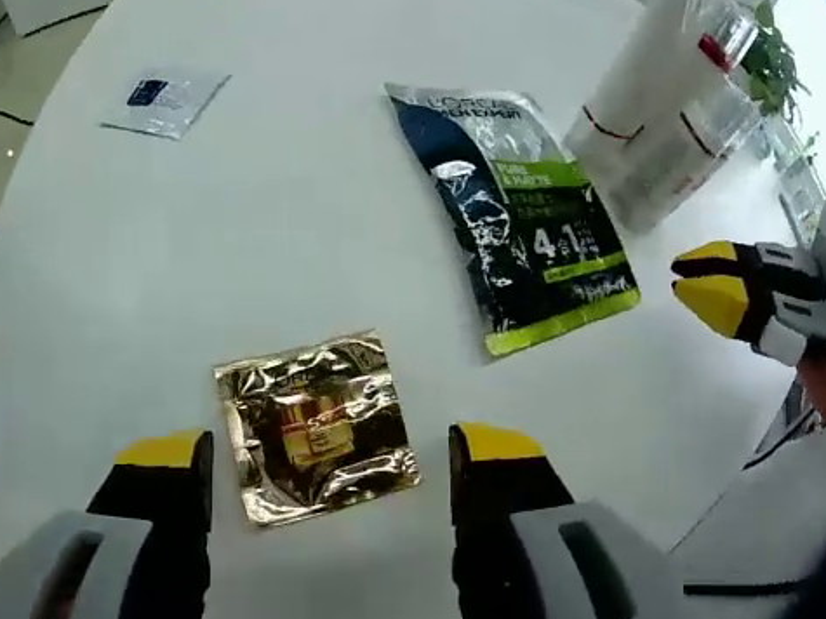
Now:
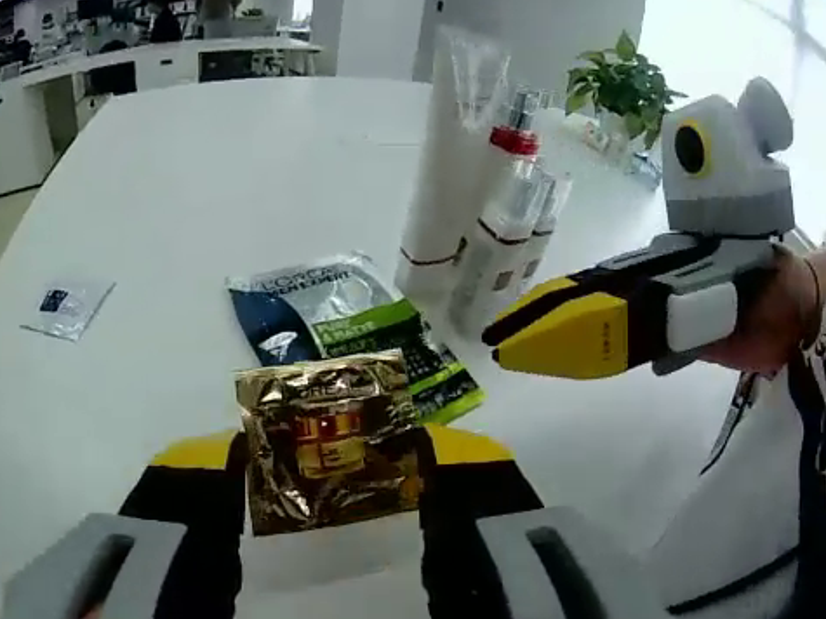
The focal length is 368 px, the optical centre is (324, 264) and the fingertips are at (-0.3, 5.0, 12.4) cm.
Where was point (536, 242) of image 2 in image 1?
[718, 162]
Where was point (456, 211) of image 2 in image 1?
[648, 96]
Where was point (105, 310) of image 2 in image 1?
[218, 104]
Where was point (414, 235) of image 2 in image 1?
[604, 102]
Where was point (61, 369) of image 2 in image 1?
[159, 176]
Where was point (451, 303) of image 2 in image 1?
[620, 186]
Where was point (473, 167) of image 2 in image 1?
[678, 65]
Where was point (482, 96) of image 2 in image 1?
[700, 3]
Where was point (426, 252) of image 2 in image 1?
[613, 123]
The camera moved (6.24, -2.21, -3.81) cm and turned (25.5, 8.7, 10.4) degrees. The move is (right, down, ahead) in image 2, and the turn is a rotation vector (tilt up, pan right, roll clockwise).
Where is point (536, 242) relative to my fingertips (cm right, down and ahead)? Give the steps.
Match in image 1: (718, 162)
Lens distortion: too large to triangulate
Depth by eye ~ 20.0 cm
Right of the camera ~ 13.1 cm
Down from the camera ~ -1.4 cm
Offset = (right, down, depth) - fingertips = (13.1, -1.4, 20.0) - (-0.3, 5.0, 12.4) = (13.4, -6.4, 7.6) cm
Would closing now pinch that exact spot? no
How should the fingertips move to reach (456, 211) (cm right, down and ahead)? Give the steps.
Match in image 1: (648, 96)
Lens distortion: too large to triangulate
Depth by eye ~ 22.6 cm
Right of the camera ~ 8.6 cm
Down from the camera ~ -3.5 cm
Offset = (right, down, depth) - fingertips = (8.6, -3.5, 22.6) - (-0.3, 5.0, 12.4) = (8.9, -8.5, 10.2) cm
Would closing now pinch that exact spot? no
